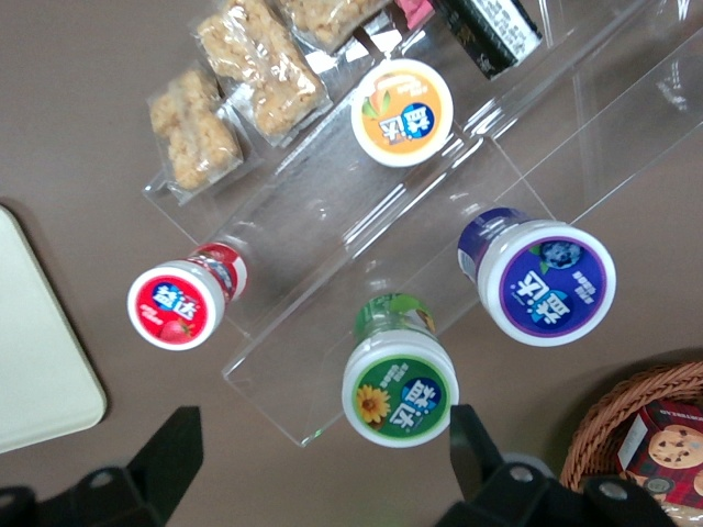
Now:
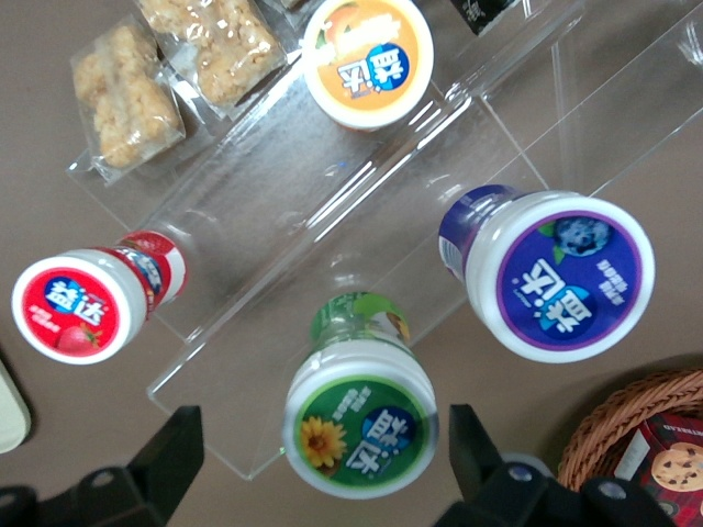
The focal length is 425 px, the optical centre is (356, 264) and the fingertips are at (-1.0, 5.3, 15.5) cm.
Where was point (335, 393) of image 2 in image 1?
[382, 368]
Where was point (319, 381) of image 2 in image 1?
[370, 359]
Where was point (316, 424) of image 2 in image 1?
[368, 390]
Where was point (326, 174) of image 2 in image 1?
[364, 195]
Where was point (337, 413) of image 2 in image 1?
[384, 382]
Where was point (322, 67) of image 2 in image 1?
[366, 121]
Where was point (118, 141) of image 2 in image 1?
[189, 168]
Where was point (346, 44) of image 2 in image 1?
[385, 105]
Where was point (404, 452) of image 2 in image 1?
[432, 412]
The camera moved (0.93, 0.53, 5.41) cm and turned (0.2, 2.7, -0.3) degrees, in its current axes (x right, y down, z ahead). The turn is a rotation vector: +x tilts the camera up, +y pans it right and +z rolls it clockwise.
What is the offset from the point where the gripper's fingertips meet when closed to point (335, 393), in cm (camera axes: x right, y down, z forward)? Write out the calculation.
In image 1: (382, 368)
Lens distortion: small
Corrected for the turn = (382, 368) rotated by (-0.2, -2.7, 0.3) degrees = (361, 369)
Parallax in x = 361 - 335 = 26 px
Pixels from centre = 361 - 356 = 5 px
Depth = (focal length * move right - pixels from centre * move ahead) / parallax = (425 * 0.93 - 5 * 5.41) / 26 = (395.25 - 27.05) / 26 = 368.2 / 26 = 14.2 cm
Right of the camera = (x - centre x) * depth / focal length = (335 - 356) * 14.2 / 425 = -0.7 cm
Down from the camera = (y - centre y) * depth / focal length = (393 - 264) * 14.2 / 425 = 4.3 cm
Offset = (right, down, depth) - fingertips = (-0.7, 4.3, 14.2) - (-1.0, 5.3, 15.5) = (0.3, -1.0, -1.3) cm
Between the fingers? maybe
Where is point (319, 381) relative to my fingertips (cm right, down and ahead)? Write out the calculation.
In image 1: (370, 359)
Lens distortion: small
Corrected for the turn = (370, 359) rotated by (-0.2, -2.7, 0.3) degrees = (349, 361)
Parallax in x = 349 - 319 = 30 px
Pixels from centre = 349 - 356 = -7 px
Depth = (focal length * move right - pixels from centre * move ahead) / parallax = (425 * 0.93 - (-7) * 5.41) / 30 = (395.25 - (-37.87)) / 30 = 433.12 / 30 = 14.4 cm
Right of the camera = (x - centre x) * depth / focal length = (319 - 356) * 14.4 / 425 = -1.3 cm
Down from the camera = (y - centre y) * depth / focal length = (381 - 264) * 14.4 / 425 = 4.0 cm
Offset = (right, down, depth) - fingertips = (-1.3, 4.0, 14.4) - (-1.0, 5.3, 15.5) = (-0.3, -1.3, -1.1) cm
Between the fingers? maybe
